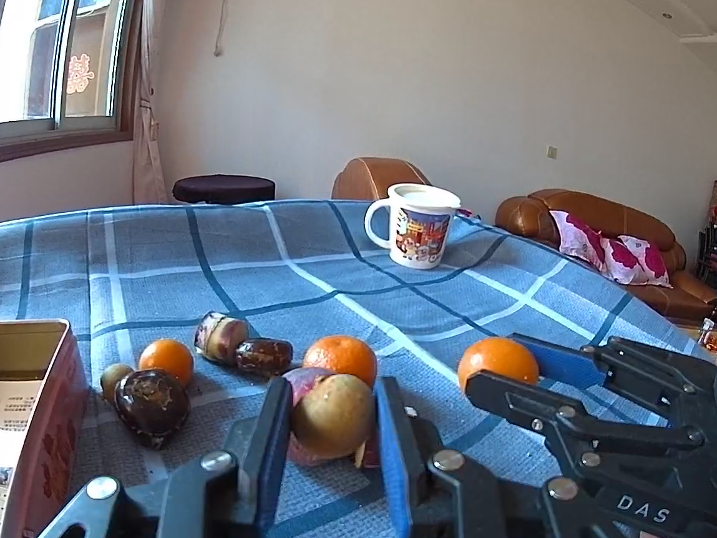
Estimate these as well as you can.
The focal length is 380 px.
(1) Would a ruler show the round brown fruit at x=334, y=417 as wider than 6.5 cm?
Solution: Nope.
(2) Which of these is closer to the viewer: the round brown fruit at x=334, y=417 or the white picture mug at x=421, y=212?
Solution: round brown fruit
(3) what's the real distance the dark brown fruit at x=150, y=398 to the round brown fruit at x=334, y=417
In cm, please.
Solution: 12.7
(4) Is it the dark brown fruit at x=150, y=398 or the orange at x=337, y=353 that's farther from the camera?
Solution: orange
